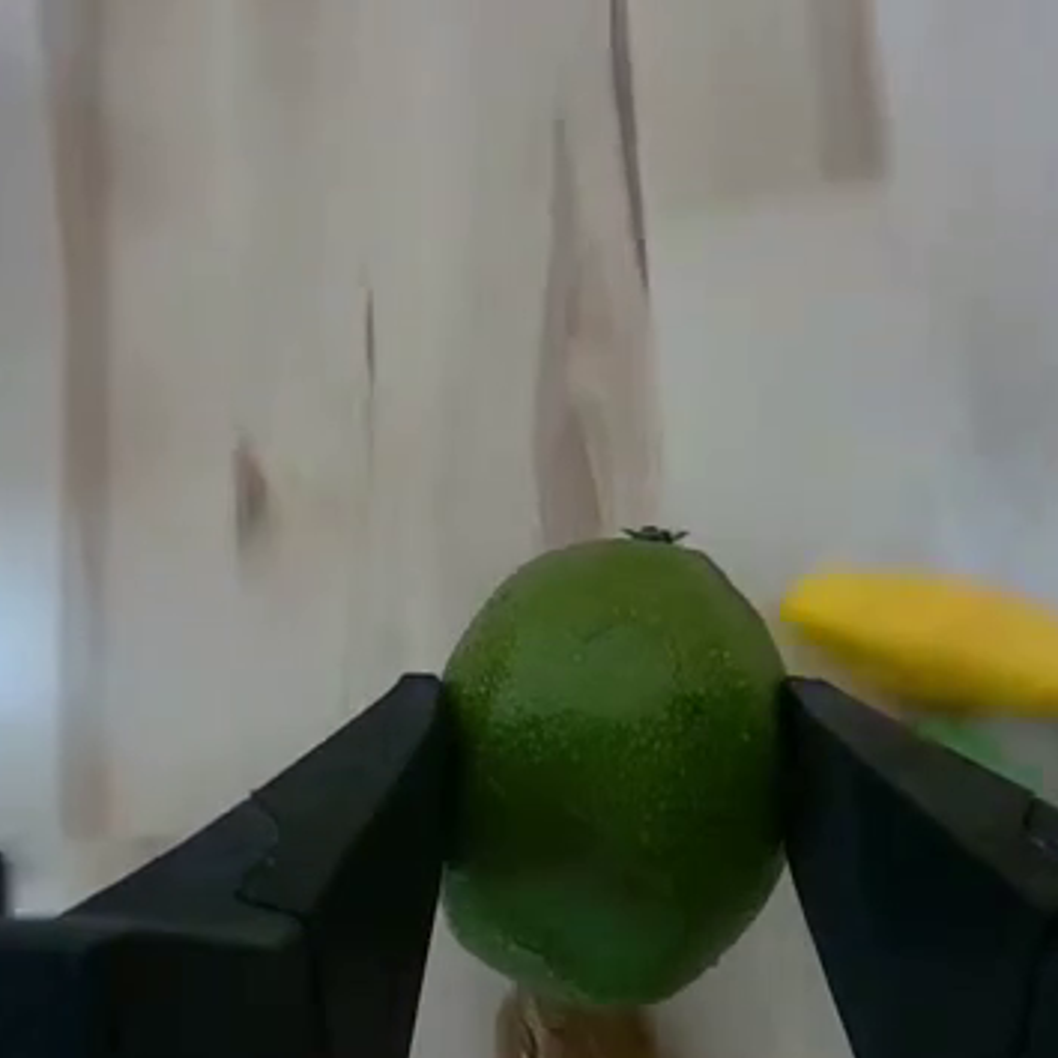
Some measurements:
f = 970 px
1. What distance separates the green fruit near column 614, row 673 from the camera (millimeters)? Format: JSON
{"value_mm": 99}
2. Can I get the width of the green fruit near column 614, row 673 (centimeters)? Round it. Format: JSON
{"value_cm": 3}
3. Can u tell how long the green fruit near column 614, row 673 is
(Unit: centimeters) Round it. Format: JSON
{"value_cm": 5}
